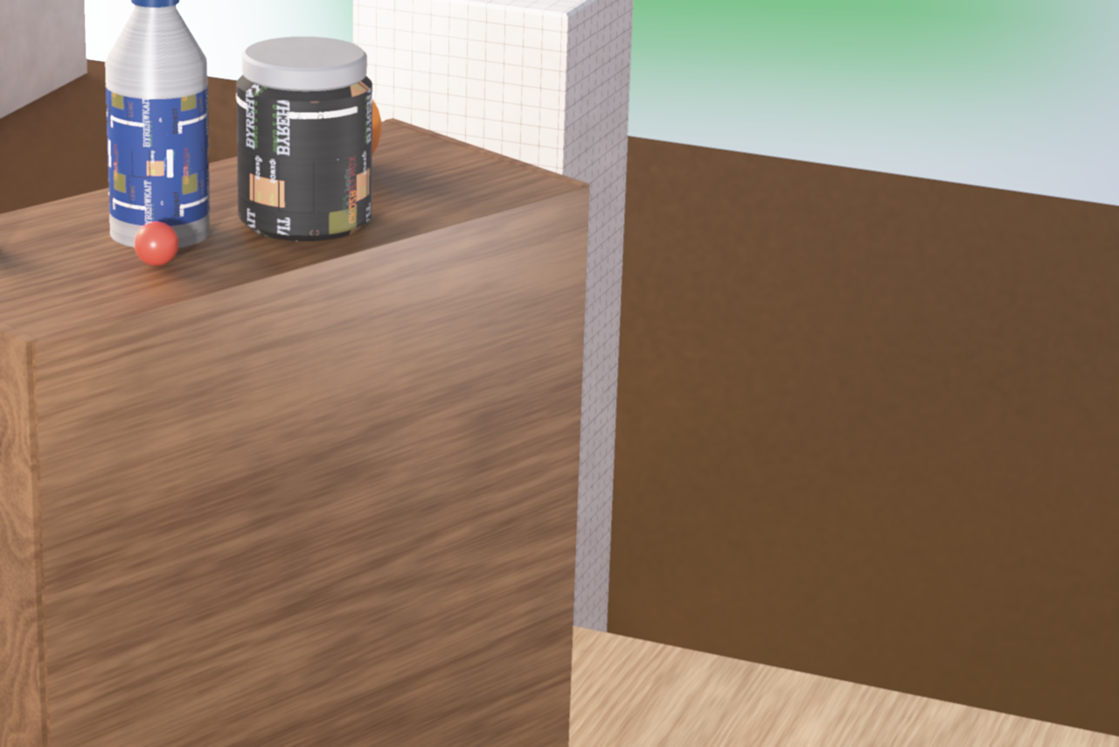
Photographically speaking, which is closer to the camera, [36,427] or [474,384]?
[36,427]

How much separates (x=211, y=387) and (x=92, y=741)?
228 mm

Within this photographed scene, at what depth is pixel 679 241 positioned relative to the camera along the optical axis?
6.020 metres

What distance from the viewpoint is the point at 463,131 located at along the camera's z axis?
317.5 cm

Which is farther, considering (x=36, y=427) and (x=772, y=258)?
(x=772, y=258)

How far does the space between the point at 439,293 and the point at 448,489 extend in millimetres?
143

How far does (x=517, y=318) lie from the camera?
6.216 feet

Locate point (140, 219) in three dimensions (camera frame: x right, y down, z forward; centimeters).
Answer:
(-26.0, -9.6, 175.7)

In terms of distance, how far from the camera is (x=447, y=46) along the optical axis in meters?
3.147

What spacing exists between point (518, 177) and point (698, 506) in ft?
9.423

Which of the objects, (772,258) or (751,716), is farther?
(772,258)

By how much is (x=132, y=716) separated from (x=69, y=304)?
26.5 centimetres

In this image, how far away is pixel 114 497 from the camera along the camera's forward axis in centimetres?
168.4

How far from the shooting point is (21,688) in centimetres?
170.6

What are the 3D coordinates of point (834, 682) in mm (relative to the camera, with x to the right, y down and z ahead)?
(250, 281, 2582)

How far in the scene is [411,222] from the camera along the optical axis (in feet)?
5.995

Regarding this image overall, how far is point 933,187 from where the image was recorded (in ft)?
21.085
